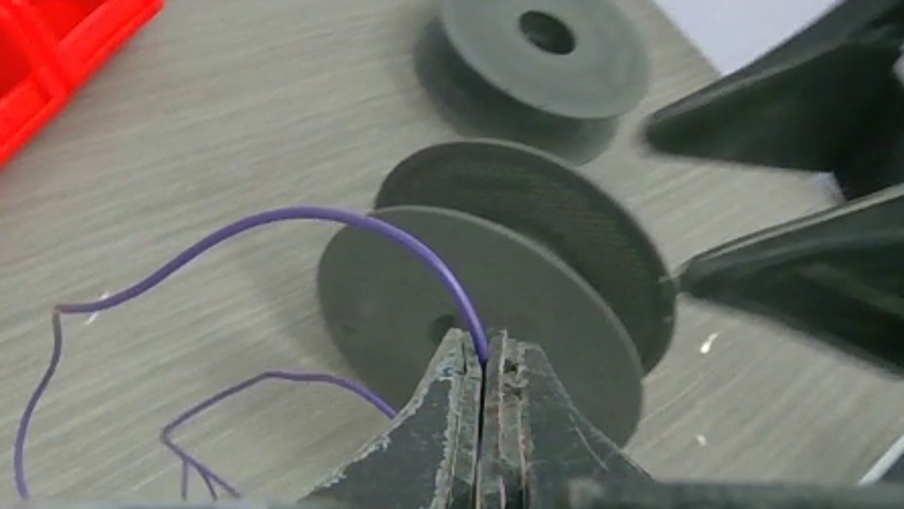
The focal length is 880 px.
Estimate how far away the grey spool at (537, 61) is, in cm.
73.8
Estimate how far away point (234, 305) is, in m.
0.565
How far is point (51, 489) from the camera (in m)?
0.461
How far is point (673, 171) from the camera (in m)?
0.817
